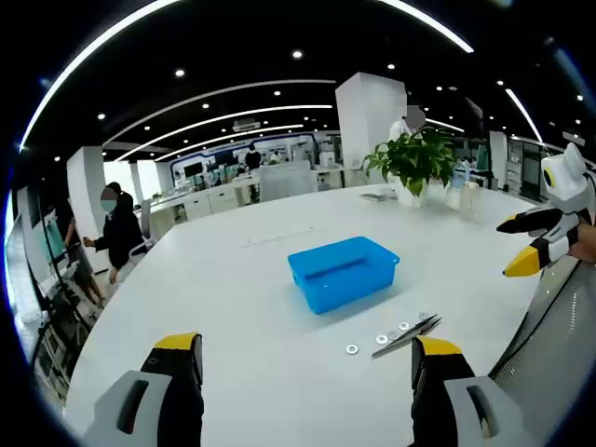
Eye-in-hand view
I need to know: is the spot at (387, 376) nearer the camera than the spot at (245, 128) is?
yep

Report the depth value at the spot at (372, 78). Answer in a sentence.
It's about 211 cm away.

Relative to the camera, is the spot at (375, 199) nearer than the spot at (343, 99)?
yep

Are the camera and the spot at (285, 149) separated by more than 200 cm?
yep

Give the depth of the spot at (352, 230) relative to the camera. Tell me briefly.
Maybe 54 cm.

